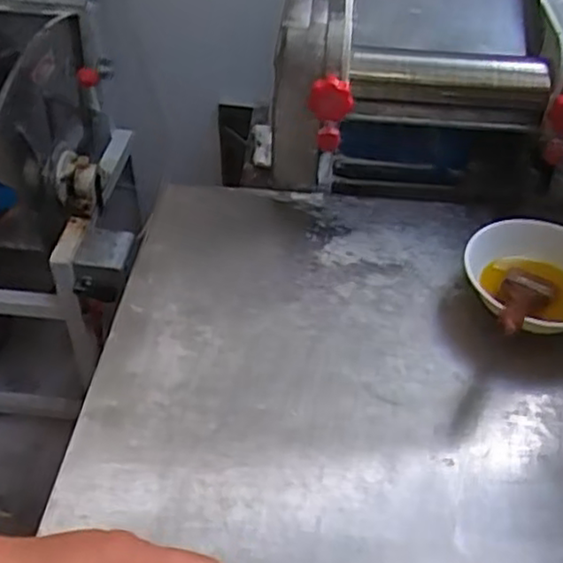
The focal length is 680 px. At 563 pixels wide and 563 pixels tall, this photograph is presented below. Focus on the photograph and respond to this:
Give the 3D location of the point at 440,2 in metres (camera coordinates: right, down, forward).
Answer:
(0.198, -0.348, 0.831)

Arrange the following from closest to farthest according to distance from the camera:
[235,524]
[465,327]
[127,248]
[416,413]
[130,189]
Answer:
[235,524] → [416,413] → [465,327] → [127,248] → [130,189]

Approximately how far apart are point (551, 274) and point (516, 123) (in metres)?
0.190

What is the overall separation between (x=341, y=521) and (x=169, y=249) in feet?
1.110

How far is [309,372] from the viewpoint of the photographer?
0.624m

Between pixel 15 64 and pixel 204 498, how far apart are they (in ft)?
2.810

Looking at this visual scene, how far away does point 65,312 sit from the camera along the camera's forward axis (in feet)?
3.881

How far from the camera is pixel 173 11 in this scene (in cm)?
133.5

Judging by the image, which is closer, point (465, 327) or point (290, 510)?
point (290, 510)

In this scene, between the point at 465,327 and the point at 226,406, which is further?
the point at 465,327

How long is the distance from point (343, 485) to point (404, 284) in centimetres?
24.8

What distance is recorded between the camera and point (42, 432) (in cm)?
138.0

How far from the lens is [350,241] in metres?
0.762

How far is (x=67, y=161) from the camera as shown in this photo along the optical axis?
1.141 meters

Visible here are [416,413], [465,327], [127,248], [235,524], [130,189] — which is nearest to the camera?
[235,524]

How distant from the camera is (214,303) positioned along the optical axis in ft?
2.244

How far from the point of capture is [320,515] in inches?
20.80

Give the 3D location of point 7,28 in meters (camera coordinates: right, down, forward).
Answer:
(-0.433, -0.401, 1.102)

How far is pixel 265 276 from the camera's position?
0.717 meters

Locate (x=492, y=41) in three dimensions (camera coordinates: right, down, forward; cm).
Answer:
(25.6, -29.1, 80.7)

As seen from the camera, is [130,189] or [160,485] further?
[130,189]

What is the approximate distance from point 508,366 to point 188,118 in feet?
3.386

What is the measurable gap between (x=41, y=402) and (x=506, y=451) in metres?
1.041
